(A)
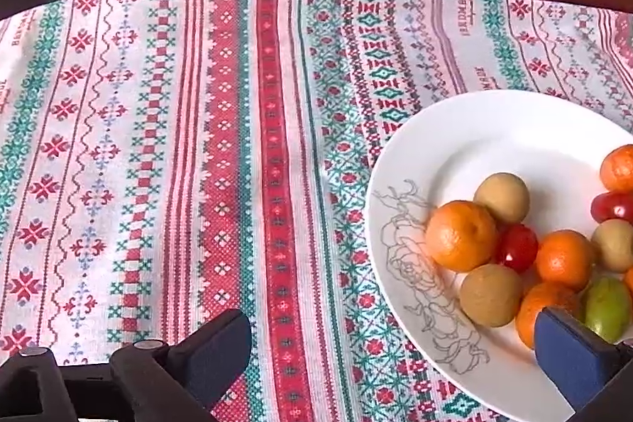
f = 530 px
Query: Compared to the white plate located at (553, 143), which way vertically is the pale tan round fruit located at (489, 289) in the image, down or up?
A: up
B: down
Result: B
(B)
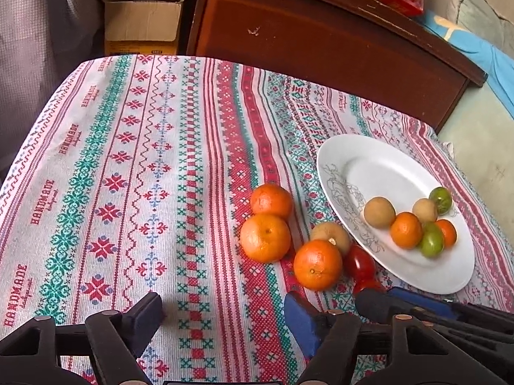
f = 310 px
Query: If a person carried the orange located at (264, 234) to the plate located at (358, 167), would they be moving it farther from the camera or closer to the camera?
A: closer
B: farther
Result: B
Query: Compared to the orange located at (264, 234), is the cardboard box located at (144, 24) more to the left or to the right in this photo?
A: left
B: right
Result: A
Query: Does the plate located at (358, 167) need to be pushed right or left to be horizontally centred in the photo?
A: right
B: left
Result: B
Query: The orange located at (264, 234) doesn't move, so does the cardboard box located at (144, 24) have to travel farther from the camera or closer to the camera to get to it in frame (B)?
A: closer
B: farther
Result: A
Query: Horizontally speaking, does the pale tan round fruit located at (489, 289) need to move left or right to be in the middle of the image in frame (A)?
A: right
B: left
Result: B
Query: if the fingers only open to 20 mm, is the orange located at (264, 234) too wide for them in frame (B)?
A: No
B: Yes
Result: B
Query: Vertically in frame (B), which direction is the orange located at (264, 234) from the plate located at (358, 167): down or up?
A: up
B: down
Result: B
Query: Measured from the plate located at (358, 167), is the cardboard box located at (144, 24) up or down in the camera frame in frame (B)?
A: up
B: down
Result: A
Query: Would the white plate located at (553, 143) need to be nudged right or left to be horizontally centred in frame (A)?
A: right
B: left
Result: B
